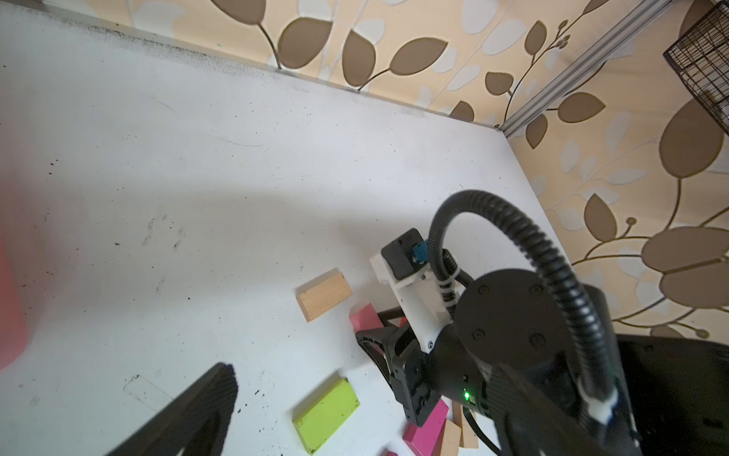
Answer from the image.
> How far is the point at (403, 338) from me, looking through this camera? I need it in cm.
23.3 cm
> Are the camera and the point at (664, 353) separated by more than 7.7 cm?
Yes
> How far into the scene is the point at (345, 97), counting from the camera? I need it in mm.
482 mm
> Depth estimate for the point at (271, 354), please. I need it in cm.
25.9 cm
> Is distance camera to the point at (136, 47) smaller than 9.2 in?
No
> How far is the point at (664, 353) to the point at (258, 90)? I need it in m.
0.470 m
